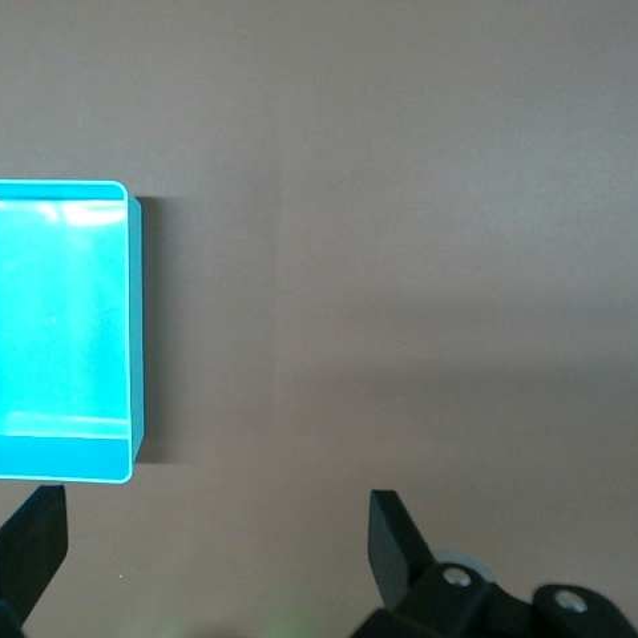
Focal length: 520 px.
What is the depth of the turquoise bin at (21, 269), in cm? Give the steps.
True size ≈ 32.3 cm
Opposite edges: (17, 180), (17, 477)
Size in pixels = 477 - 180 = 297 px
Depth = focal length * true size / size in pixels = 520 * 32.3 / 297 = 56.6 cm
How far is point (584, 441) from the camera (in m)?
0.643
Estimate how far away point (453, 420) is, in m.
0.642
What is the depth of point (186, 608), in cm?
69.0
